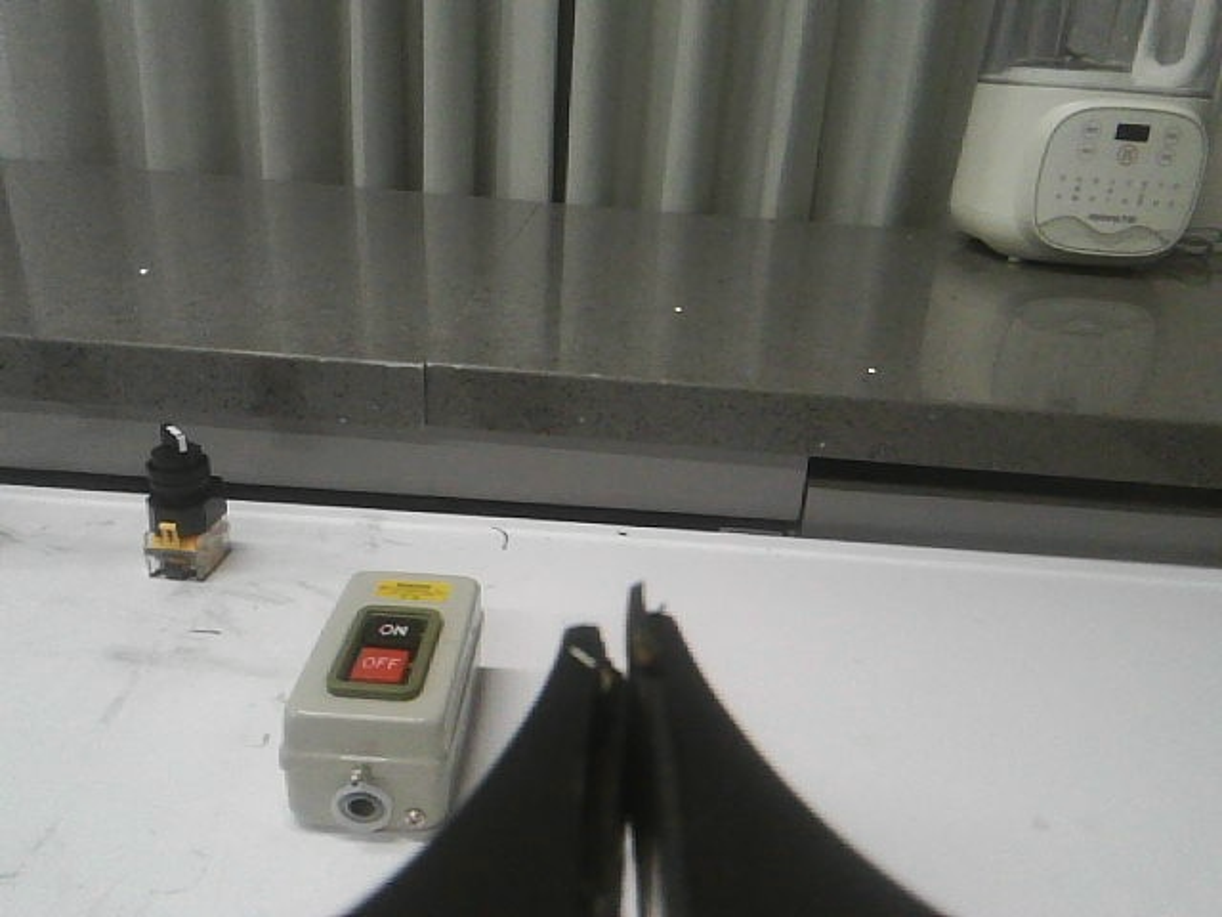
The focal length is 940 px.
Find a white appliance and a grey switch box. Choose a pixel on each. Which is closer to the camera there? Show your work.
White appliance: pixel (1089, 144), depth ≈ 83.3 cm
Grey switch box: pixel (382, 698), depth ≈ 32.6 cm
Compare the depths: 32.6 < 83.3
Closer: grey switch box
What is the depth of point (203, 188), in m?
1.003
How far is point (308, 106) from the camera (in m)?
1.087
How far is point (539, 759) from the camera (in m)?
0.082
